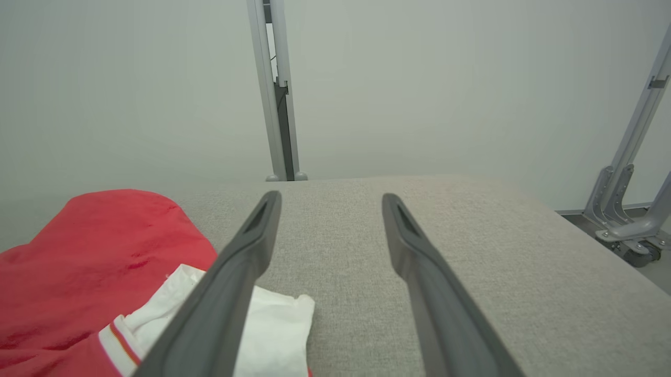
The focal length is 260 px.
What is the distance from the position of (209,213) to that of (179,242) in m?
0.096

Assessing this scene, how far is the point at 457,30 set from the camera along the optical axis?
1.963 feet

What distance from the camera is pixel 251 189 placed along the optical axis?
16.67 inches

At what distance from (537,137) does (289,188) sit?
28.63 inches

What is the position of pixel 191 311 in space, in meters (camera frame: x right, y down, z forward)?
(-0.033, 0.029, 0.059)

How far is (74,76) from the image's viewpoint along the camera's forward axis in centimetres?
61.3

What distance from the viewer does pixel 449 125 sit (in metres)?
0.701

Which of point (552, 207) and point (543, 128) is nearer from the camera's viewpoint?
point (543, 128)

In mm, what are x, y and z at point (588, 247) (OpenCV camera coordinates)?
(284, 69, 274)

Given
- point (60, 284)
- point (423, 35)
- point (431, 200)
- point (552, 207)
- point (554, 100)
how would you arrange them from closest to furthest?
point (60, 284) → point (431, 200) → point (423, 35) → point (554, 100) → point (552, 207)

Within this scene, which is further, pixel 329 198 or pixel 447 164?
pixel 447 164

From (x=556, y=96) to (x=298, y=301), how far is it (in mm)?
841

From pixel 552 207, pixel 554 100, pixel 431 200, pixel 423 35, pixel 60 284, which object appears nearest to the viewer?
pixel 60 284

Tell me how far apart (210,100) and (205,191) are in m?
0.344

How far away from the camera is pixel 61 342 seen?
168 mm

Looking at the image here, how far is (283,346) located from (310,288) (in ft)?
0.268

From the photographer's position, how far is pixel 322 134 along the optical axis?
2.346ft

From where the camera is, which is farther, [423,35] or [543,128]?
[543,128]

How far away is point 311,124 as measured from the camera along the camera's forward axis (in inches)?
27.67

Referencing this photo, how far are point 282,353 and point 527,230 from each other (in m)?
0.307

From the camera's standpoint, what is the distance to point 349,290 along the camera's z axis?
0.226 m

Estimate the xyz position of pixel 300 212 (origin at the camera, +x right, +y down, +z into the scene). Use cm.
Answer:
(-4.4, 3.6, 34.3)

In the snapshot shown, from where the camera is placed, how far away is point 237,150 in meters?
0.719
